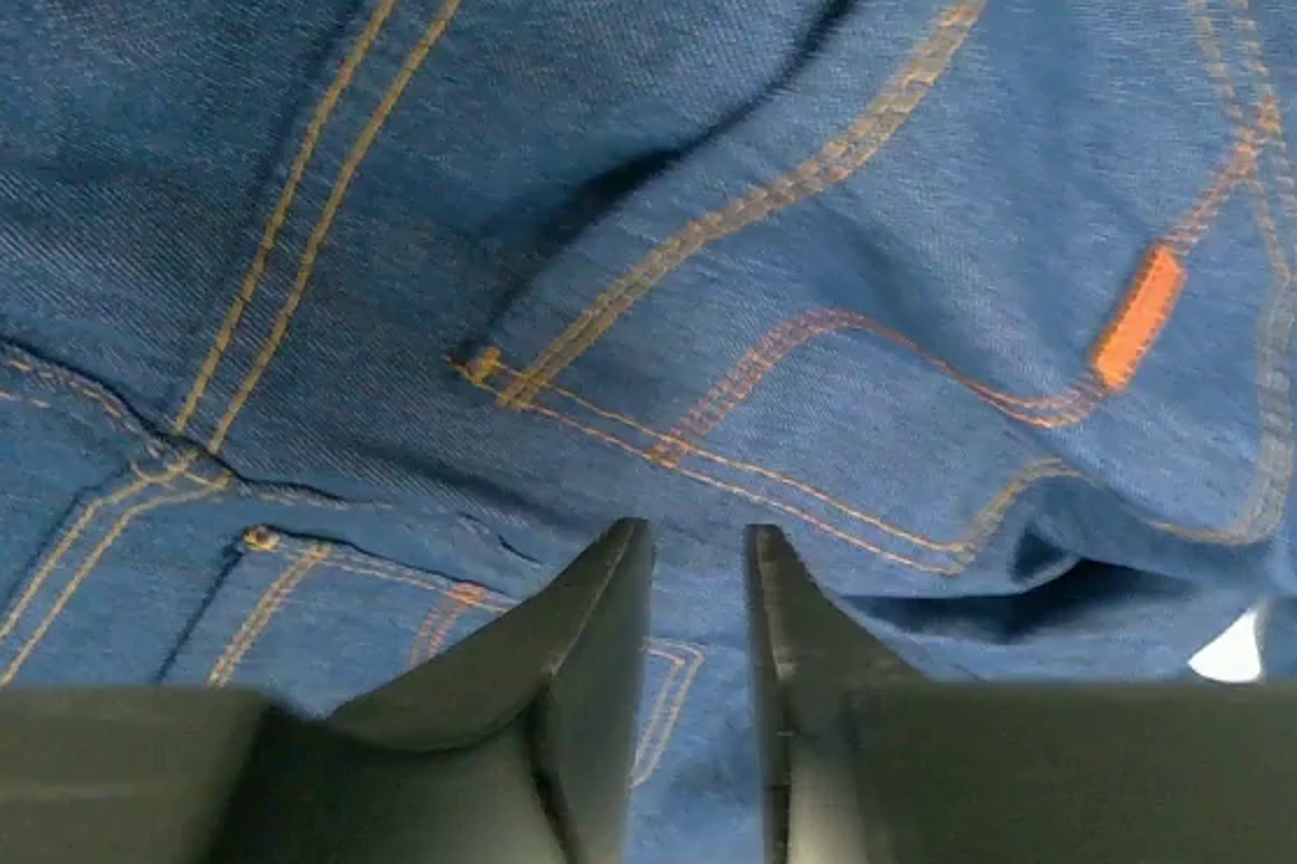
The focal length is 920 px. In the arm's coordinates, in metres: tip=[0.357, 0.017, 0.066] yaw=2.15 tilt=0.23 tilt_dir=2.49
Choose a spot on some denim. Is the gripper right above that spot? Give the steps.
Denim: at (462, 220)
Going straight down, the gripper lands at: (660, 399)
Gap right in the image: about -0.029 m
Gap up in the image: about 0.039 m
Image right, in the arm's axes = (cos(yaw), sin(yaw)) = (cos(2.15), sin(2.15)) = (-0.547, 0.837)
Image up, in the arm's axes = (-sin(yaw), cos(yaw)) = (-0.837, -0.547)
Move = gap right * image right + gap up * image up = -0.029 * (-0.547, 0.837) + 0.039 * (-0.837, -0.547) = (-0.017, -0.046) m
New position = tip + move = (0.357, 0.017) + (-0.017, -0.046) = (0.340, -0.029) m
Length of the move = sqrt((-0.017)^2 + (-0.046)^2) = 0.049 m
Lined up (within 0.02 m)? 0.049 >= 0.02, so no
